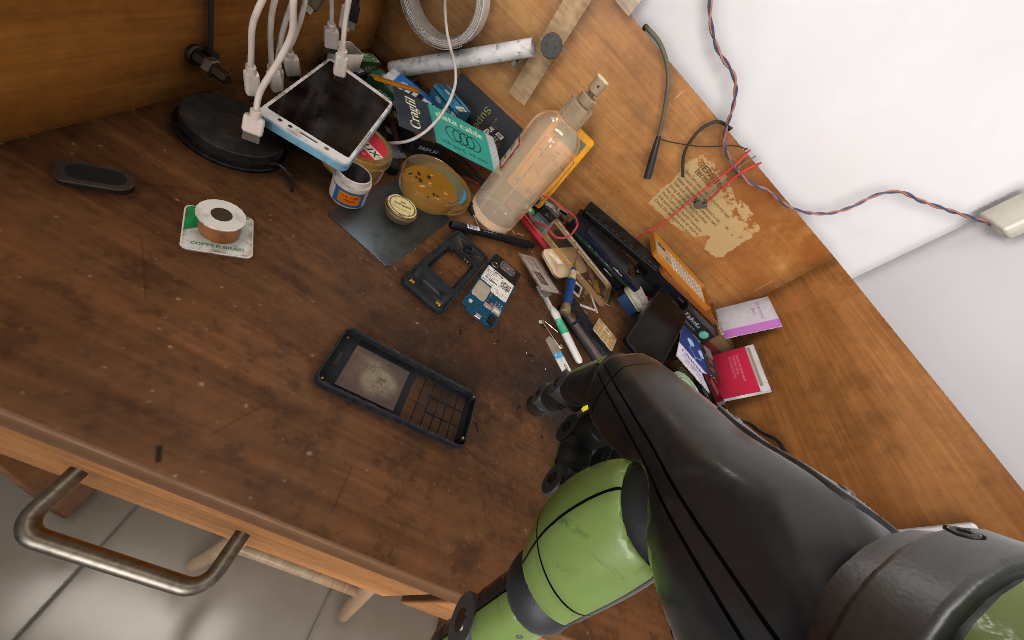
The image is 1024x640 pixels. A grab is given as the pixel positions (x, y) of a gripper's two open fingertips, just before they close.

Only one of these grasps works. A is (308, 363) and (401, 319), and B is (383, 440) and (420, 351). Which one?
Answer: B

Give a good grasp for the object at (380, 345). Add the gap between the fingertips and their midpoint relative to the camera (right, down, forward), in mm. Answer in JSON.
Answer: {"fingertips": [[384, 434], [418, 355]], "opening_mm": 74, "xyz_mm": [-86, 56, 283]}

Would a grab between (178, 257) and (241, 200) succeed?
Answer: Yes

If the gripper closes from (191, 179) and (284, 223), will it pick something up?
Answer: No

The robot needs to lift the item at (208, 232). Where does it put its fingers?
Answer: [[173, 219], [260, 237]]

